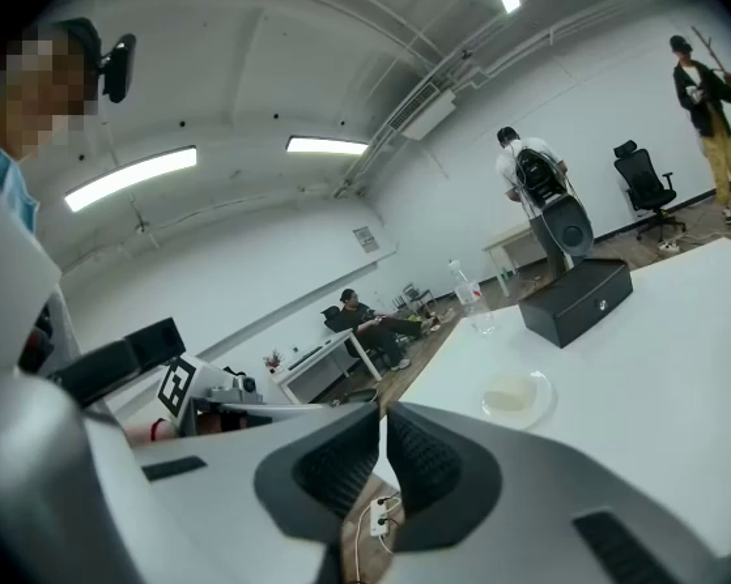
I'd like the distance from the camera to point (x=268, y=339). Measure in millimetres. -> Looks like 2539 millimetres.
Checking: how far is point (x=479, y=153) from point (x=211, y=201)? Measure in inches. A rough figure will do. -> About 154 inches apart.
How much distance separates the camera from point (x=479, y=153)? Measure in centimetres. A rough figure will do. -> Roughly 239 centimetres from the viewpoint.
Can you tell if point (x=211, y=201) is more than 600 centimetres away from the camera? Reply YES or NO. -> NO
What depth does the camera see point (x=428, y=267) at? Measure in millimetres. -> About 3785 millimetres.
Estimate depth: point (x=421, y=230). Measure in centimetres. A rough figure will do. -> It's about 359 centimetres away.
